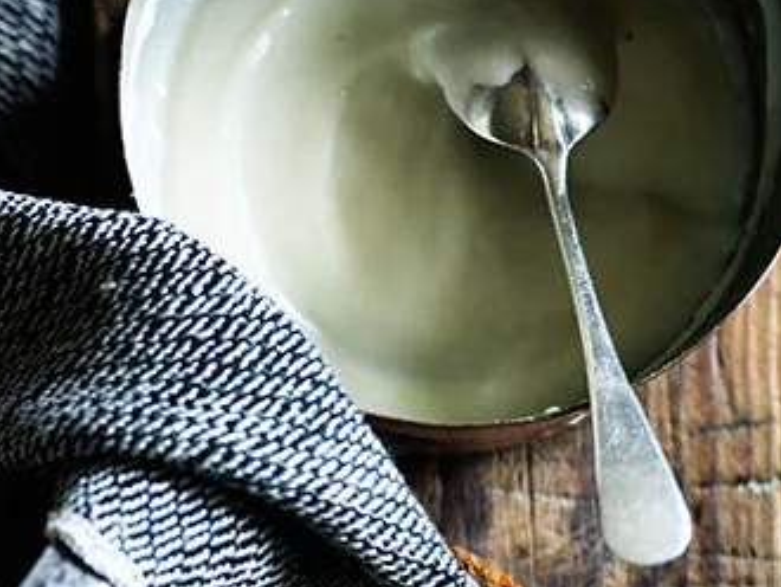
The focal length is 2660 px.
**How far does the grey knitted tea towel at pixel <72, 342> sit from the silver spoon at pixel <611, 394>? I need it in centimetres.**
13.6 centimetres.

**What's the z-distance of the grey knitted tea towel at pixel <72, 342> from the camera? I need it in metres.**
0.664 metres.

